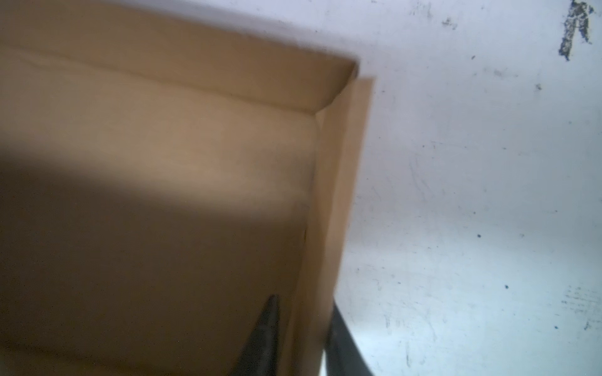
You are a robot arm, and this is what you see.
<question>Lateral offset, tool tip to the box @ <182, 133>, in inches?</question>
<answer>Maybe 2.9 in to the left.</answer>
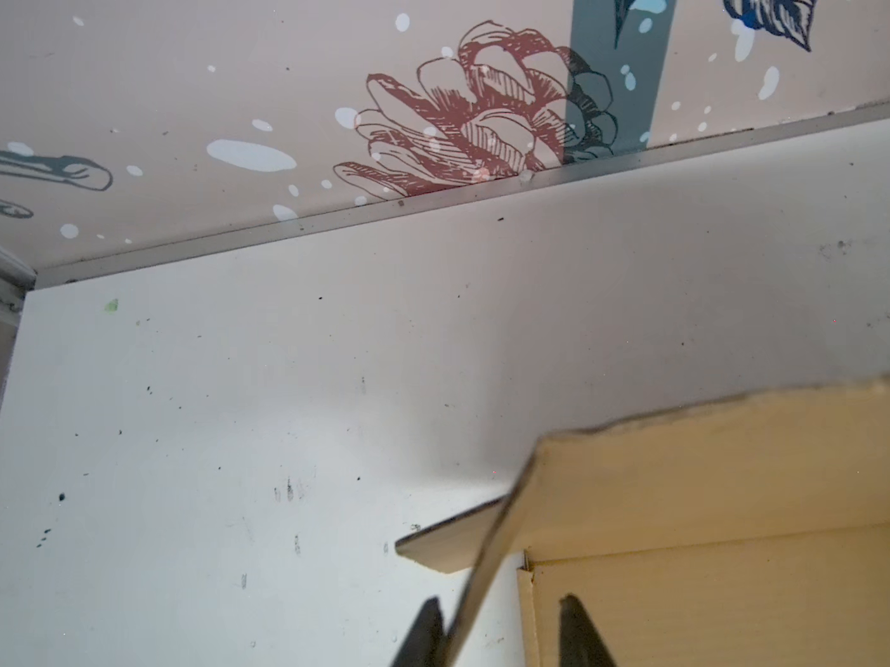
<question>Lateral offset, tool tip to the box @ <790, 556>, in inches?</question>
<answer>Maybe 7.5 in to the right.</answer>
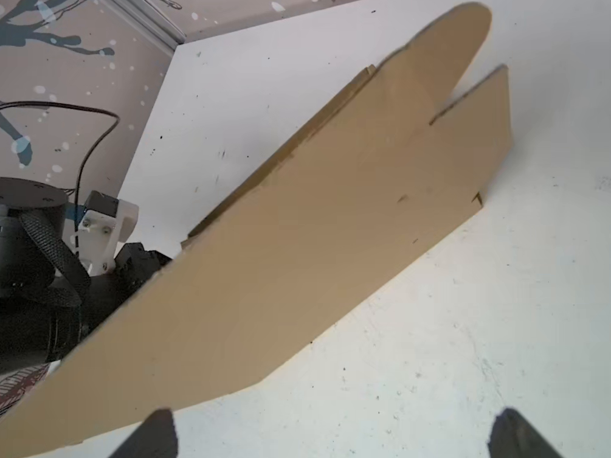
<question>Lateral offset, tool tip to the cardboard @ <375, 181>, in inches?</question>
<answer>Maybe 0.9 in to the right.</answer>
